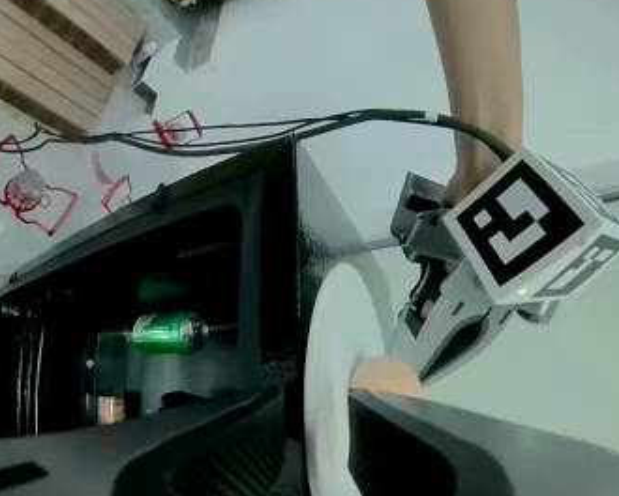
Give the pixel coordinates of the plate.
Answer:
(331, 401)

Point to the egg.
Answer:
(385,380)

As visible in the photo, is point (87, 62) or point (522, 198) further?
point (87, 62)

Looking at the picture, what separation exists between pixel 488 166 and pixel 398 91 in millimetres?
699

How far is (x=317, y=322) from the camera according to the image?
13.9 cm

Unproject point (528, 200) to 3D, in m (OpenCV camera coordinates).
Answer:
(0.115, -0.025, 0.125)

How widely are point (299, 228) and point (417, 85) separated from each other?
2.632 feet

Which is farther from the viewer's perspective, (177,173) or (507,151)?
(177,173)

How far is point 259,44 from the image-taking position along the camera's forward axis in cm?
104.4

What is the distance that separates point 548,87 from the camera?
0.55m

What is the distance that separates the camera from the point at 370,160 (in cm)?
72.0

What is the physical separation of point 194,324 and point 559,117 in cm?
90.4

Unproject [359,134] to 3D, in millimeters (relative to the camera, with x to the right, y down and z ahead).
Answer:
(139, -319, 754)

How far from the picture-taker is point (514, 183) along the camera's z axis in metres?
0.13

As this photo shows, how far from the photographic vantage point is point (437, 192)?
23.9cm

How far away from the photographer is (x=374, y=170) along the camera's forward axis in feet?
2.33

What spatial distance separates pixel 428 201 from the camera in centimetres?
23.5

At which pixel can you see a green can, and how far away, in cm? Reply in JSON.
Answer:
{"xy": [158, 327], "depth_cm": 36.9}

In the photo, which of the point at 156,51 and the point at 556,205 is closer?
the point at 556,205

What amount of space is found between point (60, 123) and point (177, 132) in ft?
1.74
